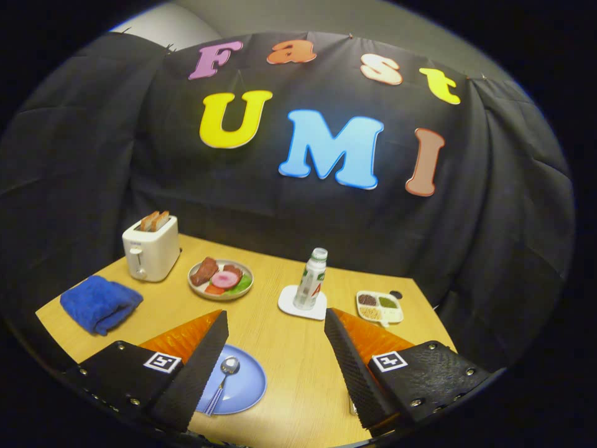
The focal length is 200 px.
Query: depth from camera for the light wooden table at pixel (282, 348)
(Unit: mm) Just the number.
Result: 382
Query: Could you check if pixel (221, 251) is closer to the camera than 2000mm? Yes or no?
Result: Yes.
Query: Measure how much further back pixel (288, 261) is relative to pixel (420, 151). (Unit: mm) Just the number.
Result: 217
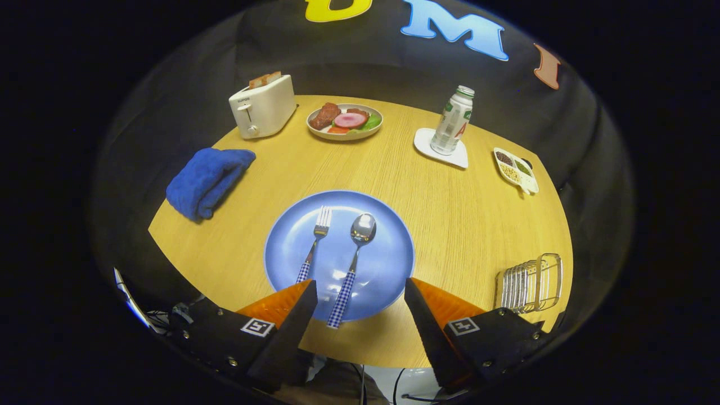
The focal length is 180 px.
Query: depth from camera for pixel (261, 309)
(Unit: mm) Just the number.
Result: 85
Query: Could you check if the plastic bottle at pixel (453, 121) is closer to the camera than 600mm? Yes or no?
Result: Yes.
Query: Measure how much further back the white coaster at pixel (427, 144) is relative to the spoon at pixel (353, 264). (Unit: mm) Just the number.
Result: 190
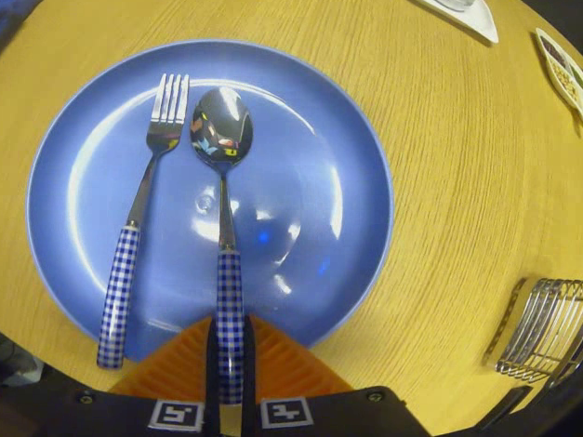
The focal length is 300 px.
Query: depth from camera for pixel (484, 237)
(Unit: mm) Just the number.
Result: 204
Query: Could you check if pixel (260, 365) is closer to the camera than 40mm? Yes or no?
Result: No.
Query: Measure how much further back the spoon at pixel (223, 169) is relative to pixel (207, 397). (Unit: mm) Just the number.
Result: 95
